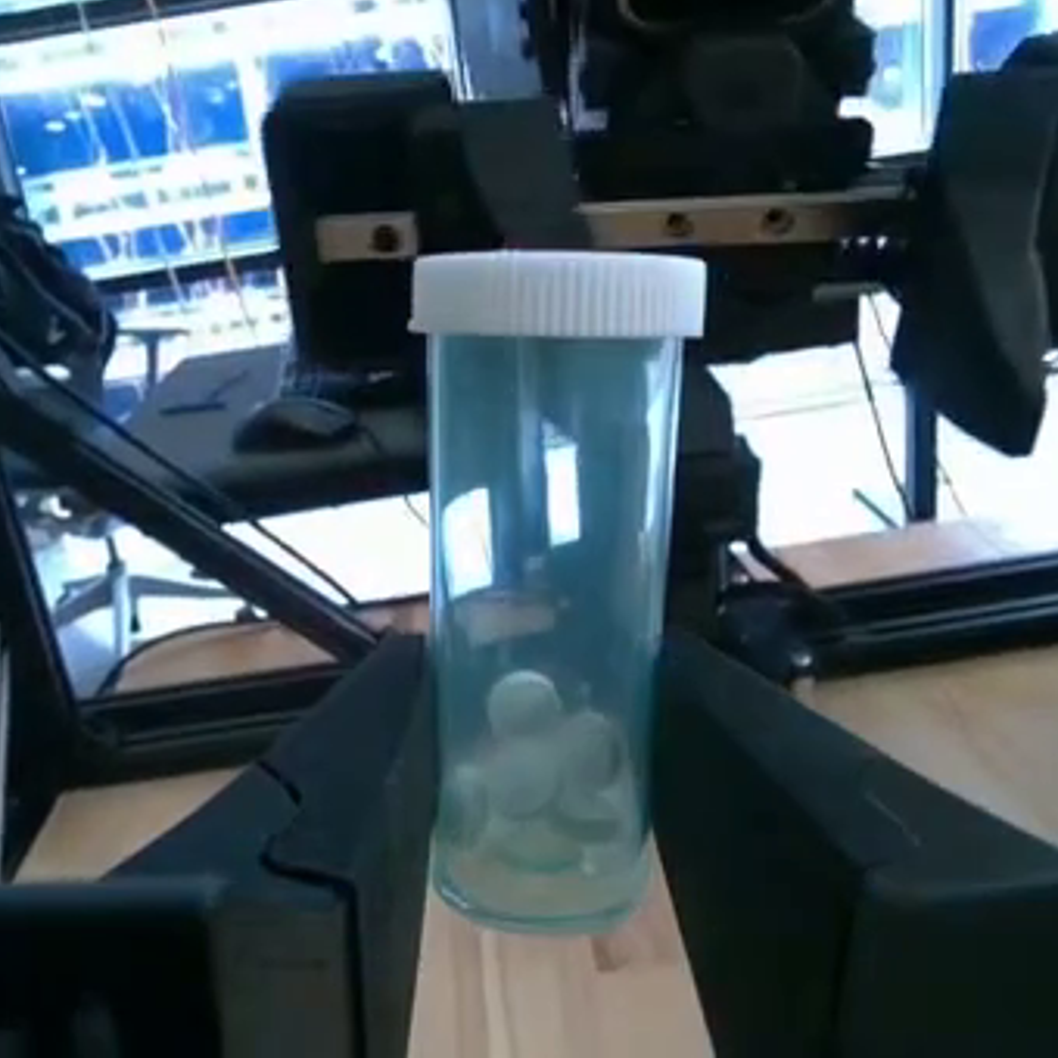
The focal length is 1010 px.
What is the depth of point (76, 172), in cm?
332.0
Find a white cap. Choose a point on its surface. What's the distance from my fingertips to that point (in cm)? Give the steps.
Where the fingertips would meet: at (545, 668), depth ~ 10.9 cm
White cap: at (486, 294), depth ~ 8.8 cm
Ahead = object depth - fingertip depth = 8.8 - 10.9 = -2.1 cm
Right of the fingertips ~ -0.7 cm
Down from the fingertips ~ -3.6 cm
Straight-line distance = sqrt(ahead**2 + right**2 + down**2) = sqrt((-2.1)**2 + (-0.7)**2 + (-3.6)**2) = 4.2 cm
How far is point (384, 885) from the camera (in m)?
0.072
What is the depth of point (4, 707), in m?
0.518
